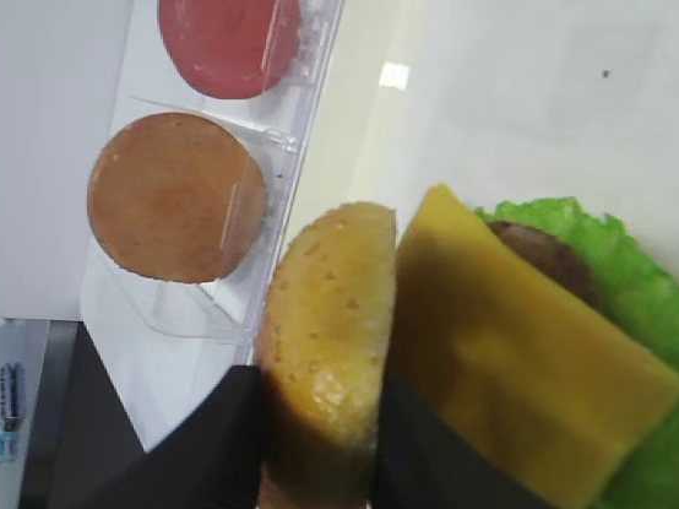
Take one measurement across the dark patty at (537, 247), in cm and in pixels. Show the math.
Real size ≈ 3.1 cm
Opposite edges: (500, 221), (594, 287)
Size in pixels = √((594 − 500)² + (287 − 221)²) = 115 px
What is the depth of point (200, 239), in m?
0.336
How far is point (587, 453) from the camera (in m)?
0.124
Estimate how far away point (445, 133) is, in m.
0.238
